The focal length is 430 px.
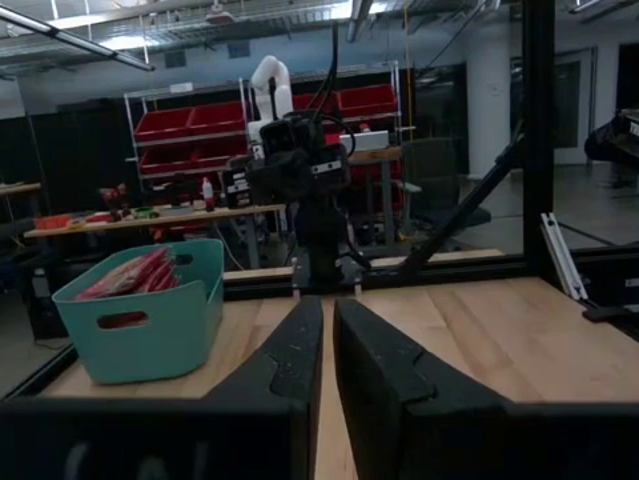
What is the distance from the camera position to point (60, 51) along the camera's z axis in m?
4.316

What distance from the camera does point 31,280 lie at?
2.617 meters

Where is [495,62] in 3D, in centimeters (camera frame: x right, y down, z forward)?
(188.1, -190.5, 472.5)

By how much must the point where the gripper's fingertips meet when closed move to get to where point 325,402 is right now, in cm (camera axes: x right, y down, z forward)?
(0.2, 14.8, 33.8)

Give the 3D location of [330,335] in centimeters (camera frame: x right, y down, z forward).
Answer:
(1.5, 13.4, 60.6)

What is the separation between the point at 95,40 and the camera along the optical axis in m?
4.205

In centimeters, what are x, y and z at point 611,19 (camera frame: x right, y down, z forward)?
(310.2, -234.7, 475.8)

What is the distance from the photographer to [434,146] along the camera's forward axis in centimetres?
329.4

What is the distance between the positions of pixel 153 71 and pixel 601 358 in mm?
5102

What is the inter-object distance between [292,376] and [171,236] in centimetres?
318.1

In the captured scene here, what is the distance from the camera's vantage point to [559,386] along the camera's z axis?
445 millimetres

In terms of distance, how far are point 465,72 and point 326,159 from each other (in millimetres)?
4772

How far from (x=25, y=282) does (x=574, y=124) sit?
17.867ft

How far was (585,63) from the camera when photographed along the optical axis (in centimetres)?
483.1

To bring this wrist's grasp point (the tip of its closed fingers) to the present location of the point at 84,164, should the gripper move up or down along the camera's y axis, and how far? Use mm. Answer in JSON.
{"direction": "up", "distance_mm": 775}

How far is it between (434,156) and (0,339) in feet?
10.754

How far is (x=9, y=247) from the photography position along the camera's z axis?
11.432 feet

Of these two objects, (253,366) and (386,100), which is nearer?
(253,366)

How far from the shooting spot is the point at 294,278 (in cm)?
79.6

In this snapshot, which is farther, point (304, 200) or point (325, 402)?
point (304, 200)

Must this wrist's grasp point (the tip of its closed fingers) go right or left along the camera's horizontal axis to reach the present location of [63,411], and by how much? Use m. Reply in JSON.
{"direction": "left", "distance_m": 0.025}

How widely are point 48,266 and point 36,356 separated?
0.577 meters

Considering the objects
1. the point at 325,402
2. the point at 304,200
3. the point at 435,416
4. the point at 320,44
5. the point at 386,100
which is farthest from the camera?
the point at 320,44

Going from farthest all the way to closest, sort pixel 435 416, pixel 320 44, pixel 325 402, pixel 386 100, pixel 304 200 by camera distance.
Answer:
pixel 320 44 → pixel 386 100 → pixel 304 200 → pixel 325 402 → pixel 435 416

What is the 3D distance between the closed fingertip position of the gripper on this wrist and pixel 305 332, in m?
0.029

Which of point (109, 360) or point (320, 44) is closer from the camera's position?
point (109, 360)

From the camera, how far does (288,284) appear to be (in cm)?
80.3
